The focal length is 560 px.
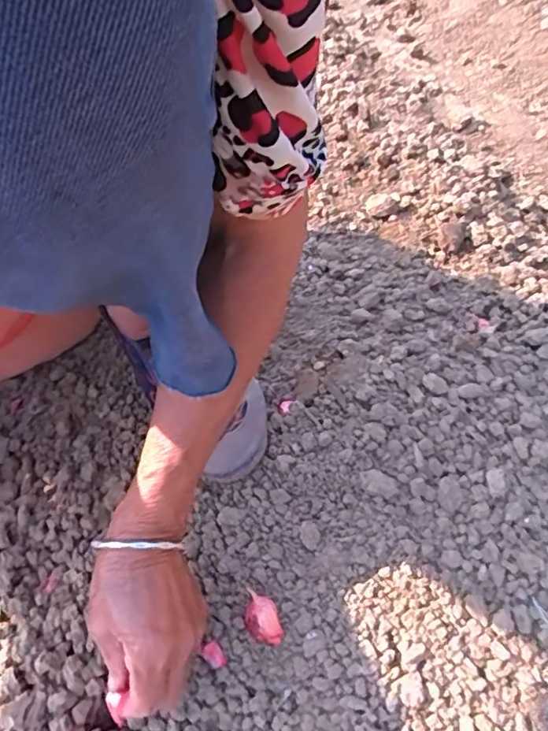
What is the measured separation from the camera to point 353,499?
1.510ft

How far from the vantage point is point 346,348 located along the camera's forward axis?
0.538 m

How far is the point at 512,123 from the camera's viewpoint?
76.8 centimetres

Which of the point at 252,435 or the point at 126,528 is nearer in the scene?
the point at 126,528

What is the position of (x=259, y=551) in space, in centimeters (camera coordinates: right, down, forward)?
(-1.2, 14.9, 44.6)

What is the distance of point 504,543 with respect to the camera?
44.5cm

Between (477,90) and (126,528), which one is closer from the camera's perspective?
(126,528)

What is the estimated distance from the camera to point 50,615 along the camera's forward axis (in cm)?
42.6

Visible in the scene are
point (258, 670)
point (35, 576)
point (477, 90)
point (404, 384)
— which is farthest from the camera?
point (477, 90)

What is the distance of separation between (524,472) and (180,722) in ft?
1.085

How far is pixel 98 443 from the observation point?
50.7cm

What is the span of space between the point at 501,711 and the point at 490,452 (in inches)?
7.63

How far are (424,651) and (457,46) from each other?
0.890 m

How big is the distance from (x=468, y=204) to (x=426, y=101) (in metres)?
0.257

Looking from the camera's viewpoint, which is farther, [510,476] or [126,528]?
[510,476]

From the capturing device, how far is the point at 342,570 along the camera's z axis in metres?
0.436

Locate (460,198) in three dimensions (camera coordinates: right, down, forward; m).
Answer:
(0.211, -0.189, 0.628)

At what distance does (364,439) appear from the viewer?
480 mm

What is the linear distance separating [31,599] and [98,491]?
3.74 inches

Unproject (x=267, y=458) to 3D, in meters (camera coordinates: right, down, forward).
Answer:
(-0.006, 0.080, 0.476)

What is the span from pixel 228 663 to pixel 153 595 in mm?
105

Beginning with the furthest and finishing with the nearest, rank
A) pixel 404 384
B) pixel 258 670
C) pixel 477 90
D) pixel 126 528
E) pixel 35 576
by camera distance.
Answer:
pixel 477 90, pixel 404 384, pixel 35 576, pixel 258 670, pixel 126 528

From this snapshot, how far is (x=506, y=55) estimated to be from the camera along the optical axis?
84.1cm
